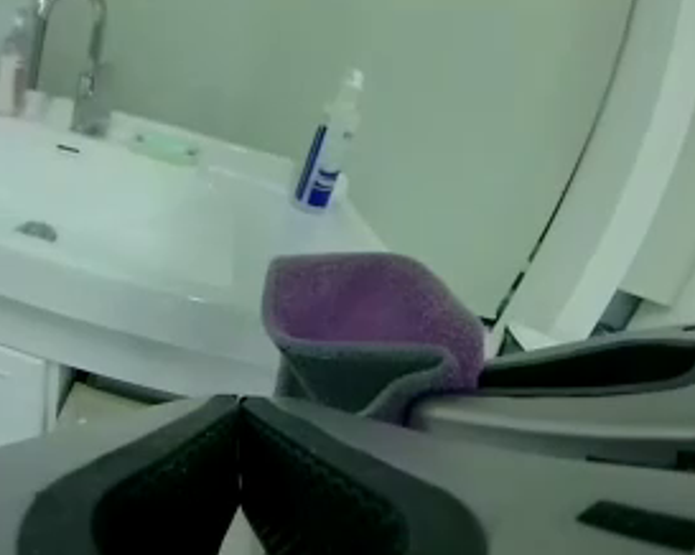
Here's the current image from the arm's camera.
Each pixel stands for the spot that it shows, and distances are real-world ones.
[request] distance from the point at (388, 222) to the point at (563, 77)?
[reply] 0.671 m
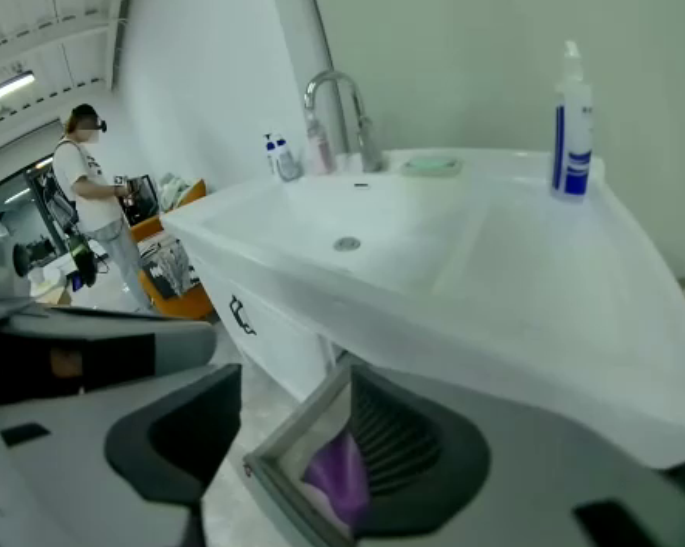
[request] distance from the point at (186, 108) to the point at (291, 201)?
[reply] 1.170 m
